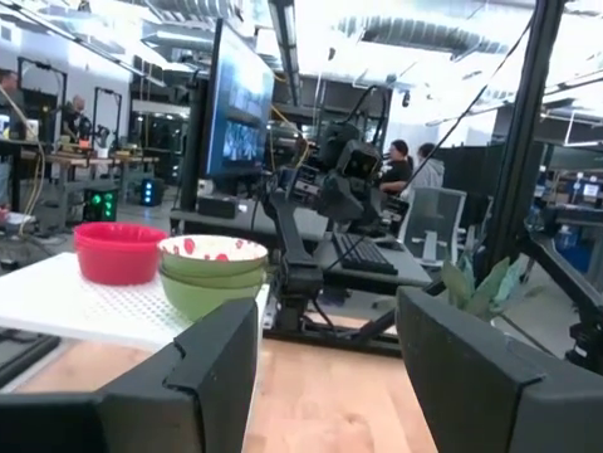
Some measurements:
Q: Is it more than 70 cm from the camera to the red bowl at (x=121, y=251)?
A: no
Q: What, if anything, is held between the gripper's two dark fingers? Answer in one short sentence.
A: The gripper isn't holding anything.
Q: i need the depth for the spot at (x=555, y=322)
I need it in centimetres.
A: 407 cm
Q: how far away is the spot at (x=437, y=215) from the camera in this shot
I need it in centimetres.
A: 365 cm
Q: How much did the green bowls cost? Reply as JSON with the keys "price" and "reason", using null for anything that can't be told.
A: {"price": null, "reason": "The photo doesn't show what the bowls cost."}
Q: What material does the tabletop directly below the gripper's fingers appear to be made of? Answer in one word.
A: Wood
